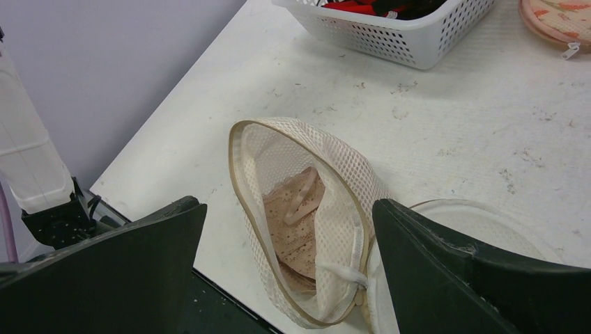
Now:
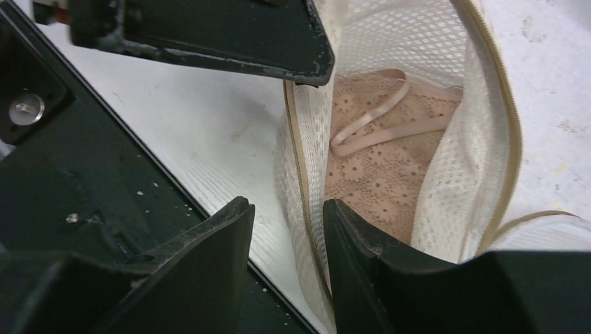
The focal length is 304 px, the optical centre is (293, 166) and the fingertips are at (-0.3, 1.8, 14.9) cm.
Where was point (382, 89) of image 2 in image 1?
[304, 180]
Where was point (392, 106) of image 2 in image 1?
[310, 186]
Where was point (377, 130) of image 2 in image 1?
[310, 203]
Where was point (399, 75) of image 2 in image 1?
[309, 170]
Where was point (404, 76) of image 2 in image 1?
[311, 167]
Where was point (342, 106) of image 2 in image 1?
[285, 197]
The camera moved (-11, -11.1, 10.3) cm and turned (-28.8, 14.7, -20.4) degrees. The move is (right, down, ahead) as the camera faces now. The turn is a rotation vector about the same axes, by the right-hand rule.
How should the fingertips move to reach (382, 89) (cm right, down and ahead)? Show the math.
Same point in image 1: (304, 180)
Lens distortion: small
With the camera's turn undone = (304, 180) rotated by (28.8, -14.7, 20.4) degrees = (246, 6)
Parallax in x = 246 - 382 = -136 px
Pixels from centre = 246 - 293 = -47 px
Depth = (focal length * move right - pixels from centre * move ahead) / parallax = (304 * (-11) - (-47) * 10.3) / (-136) = (-3344 - (-484.1)) / (-136) = -2859.9 / (-136) = 21.0 cm
Right of the camera = (x - centre x) * depth / focal length = (382 - 293) * 21.0 / 304 = 6.1 cm
Down from the camera = (y - centre y) * depth / focal length = (89 - 166) * 21.0 / 304 = -5.3 cm
From the fingertips = (right, down, depth) - fingertips = (6.1, -5.3, 21.0) - (-0.3, 1.8, 14.9) = (6.4, -7.1, 6.1) cm
Between the fingers? no
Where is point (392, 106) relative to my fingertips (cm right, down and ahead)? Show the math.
Same point in image 1: (310, 186)
Lens distortion: small
With the camera's turn undone = (310, 186) rotated by (28.8, -14.7, 20.4) degrees = (250, 16)
Parallax in x = 250 - 392 = -142 px
Pixels from centre = 250 - 293 = -43 px
Depth = (focal length * move right - pixels from centre * move ahead) / parallax = (304 * (-11) - (-43) * 10.3) / (-142) = (-3344 - (-442.9)) / (-142) = -2901.1 / (-142) = 20.4 cm
Right of the camera = (x - centre x) * depth / focal length = (392 - 293) * 20.4 / 304 = 6.6 cm
Down from the camera = (y - centre y) * depth / focal length = (106 - 166) * 20.4 / 304 = -4.0 cm
From the fingertips = (right, down, depth) - fingertips = (6.6, -4.0, 20.4) - (-0.3, 1.8, 14.9) = (6.9, -5.8, 5.5) cm
Between the fingers? no
